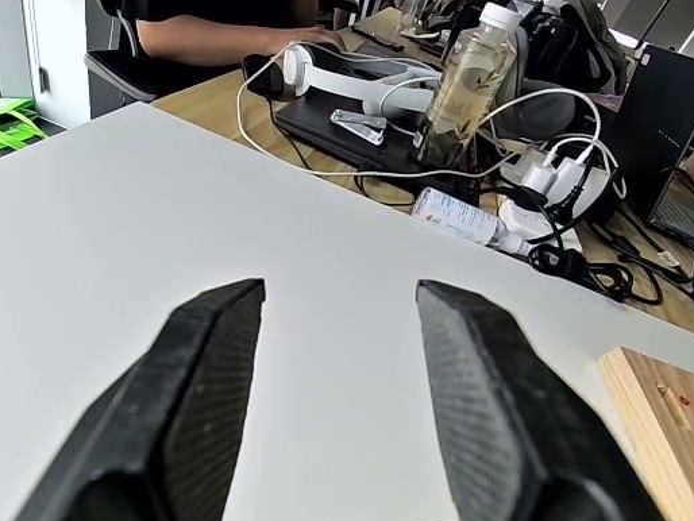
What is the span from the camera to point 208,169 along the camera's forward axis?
410 mm

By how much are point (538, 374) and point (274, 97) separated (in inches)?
24.86

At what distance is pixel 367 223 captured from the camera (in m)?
0.426

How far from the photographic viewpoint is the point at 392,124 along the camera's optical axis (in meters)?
0.594

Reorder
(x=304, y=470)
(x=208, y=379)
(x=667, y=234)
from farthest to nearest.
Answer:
(x=667, y=234), (x=304, y=470), (x=208, y=379)

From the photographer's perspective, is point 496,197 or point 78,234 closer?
point 78,234

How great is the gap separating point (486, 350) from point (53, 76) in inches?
70.05

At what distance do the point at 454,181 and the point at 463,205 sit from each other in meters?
0.095

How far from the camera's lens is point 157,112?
1.524 feet

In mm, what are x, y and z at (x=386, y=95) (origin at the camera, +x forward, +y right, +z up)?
(572, 54, 225)

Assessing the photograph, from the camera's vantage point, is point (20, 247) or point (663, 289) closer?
point (20, 247)

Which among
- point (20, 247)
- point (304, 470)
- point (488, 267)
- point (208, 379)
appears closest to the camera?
point (208, 379)

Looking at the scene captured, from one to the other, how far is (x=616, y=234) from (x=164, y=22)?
0.875 metres

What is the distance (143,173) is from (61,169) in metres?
0.061

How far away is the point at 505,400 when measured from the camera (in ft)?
0.188

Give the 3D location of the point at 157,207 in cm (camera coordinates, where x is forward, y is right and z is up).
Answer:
(34.1, -15.8, 4.4)

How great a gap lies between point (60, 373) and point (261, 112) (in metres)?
0.445

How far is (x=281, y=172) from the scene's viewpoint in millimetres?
452

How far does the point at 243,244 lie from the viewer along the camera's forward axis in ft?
1.113

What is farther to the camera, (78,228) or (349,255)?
(349,255)

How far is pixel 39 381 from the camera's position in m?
0.205

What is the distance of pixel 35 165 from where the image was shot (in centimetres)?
33.3

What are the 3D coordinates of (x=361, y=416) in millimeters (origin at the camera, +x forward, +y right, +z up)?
(247, 9, -96)
